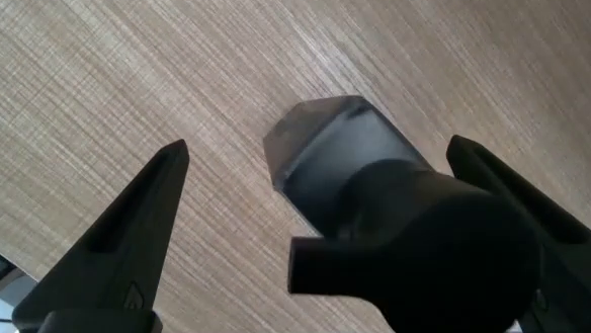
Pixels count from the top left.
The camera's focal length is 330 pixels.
Operator: Work out how far pixel (39, 125) is from the camera's viewpoint.
Robot: 16.7 cm or so.
Operator: Along the viewing direction, how far away is pixel (328, 24)?
Robot: Pixel (328, 24) sits about 17.8 cm away.
Operator: Determine the distance from pixel (328, 24) to pixel (513, 136).
Robot: Around 13.0 cm.
Operator: What is the direct line distance between pixel (92, 264) and pixel (39, 125)?
Robot: Just about 13.6 cm.
Operator: Give the 3D distance separating pixel (215, 290) and pixel (218, 306).
Robot: I'd say 1.0 cm.
